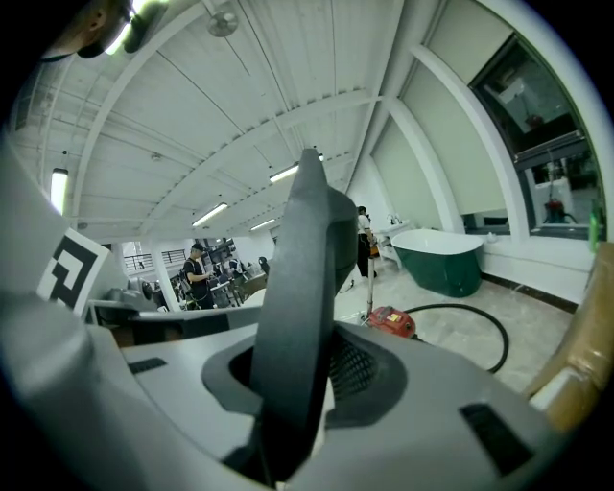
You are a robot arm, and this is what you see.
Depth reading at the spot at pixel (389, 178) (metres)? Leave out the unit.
2.73
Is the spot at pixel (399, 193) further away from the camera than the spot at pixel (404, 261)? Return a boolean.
true
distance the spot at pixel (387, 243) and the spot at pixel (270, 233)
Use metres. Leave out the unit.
4.10
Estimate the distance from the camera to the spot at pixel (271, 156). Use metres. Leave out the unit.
2.53
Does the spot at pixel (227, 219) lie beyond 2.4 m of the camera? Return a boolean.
true
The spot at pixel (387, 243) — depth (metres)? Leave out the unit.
2.62
